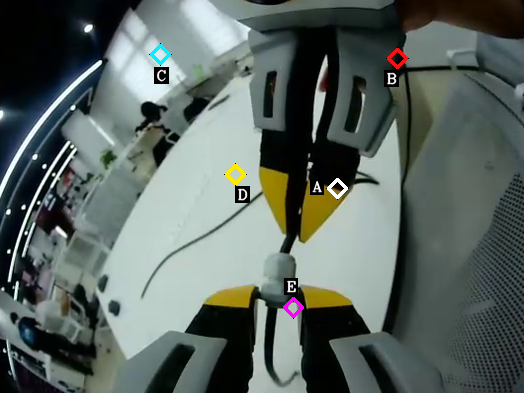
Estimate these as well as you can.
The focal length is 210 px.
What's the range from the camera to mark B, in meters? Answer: 0.058 m.
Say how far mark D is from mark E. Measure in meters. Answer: Somewhere around 0.415 m.
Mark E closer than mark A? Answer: Nope
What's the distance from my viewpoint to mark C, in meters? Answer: Close to 2.267 m.
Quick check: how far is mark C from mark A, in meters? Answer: Looks like 3.354 m.
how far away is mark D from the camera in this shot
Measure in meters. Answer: The camera is 0.613 m from mark D.
